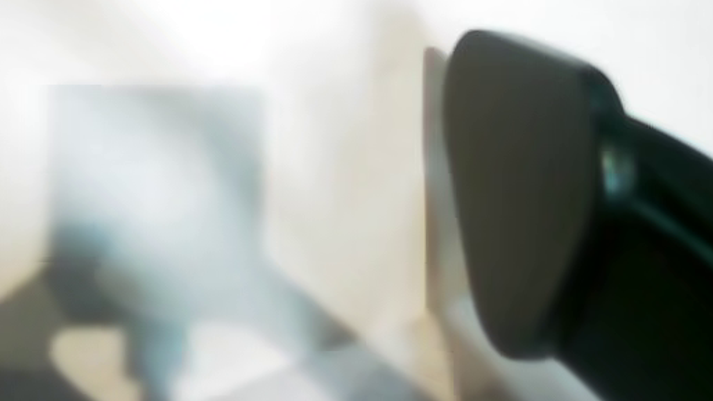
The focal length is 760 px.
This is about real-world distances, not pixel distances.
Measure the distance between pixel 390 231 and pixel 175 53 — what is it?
0.047 metres

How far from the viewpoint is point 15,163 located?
0.113 metres

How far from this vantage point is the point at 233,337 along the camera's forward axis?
12.9 centimetres

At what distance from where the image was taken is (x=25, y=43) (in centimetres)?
11.0

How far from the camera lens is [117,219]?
120 mm

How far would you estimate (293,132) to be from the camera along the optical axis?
0.409 feet

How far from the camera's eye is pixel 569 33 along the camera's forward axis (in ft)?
0.440

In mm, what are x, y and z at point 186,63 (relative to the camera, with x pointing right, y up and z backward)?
(-27, 22, -118)

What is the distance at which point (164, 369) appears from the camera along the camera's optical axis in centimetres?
12.7

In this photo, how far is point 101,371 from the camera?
0.408 ft

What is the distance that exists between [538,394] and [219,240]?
6.3 cm

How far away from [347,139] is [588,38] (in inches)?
1.71

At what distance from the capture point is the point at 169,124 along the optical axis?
0.119m

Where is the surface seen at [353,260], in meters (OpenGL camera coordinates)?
(-0.001, -0.010, -0.132)

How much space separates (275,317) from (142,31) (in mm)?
53

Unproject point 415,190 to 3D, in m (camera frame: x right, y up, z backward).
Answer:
(0.009, 0.002, -0.133)

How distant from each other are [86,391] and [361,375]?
0.154 ft
